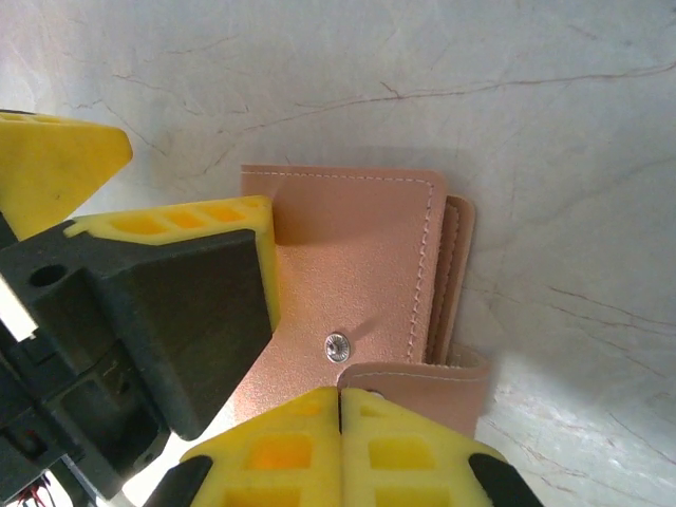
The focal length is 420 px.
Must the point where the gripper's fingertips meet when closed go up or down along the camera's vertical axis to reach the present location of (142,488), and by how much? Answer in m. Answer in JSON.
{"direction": "down", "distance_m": 0.109}

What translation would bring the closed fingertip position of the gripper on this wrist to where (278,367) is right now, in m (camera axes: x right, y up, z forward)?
(-0.020, -0.003, 0.050)

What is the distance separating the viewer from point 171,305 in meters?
0.08

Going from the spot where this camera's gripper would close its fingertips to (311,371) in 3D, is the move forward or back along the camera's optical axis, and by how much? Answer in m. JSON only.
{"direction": "forward", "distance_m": 0.041}

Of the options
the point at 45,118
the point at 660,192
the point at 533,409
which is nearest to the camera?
the point at 660,192

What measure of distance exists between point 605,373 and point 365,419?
0.06 meters

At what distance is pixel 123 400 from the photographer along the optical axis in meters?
0.09

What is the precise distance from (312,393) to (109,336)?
0.04 meters

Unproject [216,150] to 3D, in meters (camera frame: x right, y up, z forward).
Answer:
(-0.046, 0.041, 0.163)

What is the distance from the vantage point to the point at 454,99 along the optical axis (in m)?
0.11

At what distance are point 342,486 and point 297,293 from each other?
7.9cm

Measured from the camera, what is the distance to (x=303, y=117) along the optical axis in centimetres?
13.6

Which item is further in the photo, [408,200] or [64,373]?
[408,200]

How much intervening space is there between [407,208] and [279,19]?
0.08 meters

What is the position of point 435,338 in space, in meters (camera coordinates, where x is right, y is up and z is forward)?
(0.029, -0.023, 0.116)

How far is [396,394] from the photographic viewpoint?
4.10 inches

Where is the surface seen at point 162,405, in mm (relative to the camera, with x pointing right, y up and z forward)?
(-41, -36, 99)

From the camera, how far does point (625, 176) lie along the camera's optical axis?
0.09m

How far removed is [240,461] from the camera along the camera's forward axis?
64 millimetres

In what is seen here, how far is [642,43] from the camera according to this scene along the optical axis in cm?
8.3

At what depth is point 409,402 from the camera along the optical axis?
105 mm

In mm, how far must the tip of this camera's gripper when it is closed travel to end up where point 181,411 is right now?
39

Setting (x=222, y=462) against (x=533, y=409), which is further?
(x=533, y=409)

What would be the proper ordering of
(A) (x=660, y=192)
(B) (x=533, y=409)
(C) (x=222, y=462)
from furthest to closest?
(B) (x=533, y=409) > (A) (x=660, y=192) > (C) (x=222, y=462)

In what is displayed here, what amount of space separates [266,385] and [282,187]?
2.75 inches

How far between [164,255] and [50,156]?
0.12 meters

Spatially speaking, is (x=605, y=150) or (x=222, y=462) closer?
(x=222, y=462)
